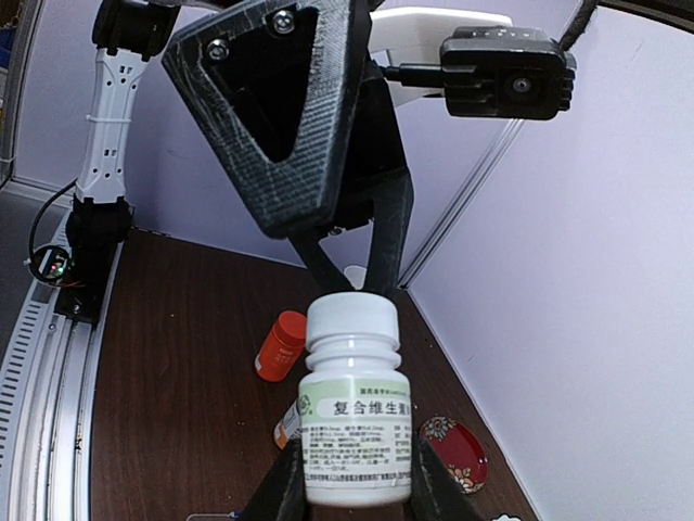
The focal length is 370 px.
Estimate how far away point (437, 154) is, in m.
0.83
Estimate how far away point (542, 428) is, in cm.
60.7
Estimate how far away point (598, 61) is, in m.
0.64
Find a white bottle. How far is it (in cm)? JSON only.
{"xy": [352, 424], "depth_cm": 7.4}
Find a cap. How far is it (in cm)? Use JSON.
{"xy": [349, 319], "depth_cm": 8.9}
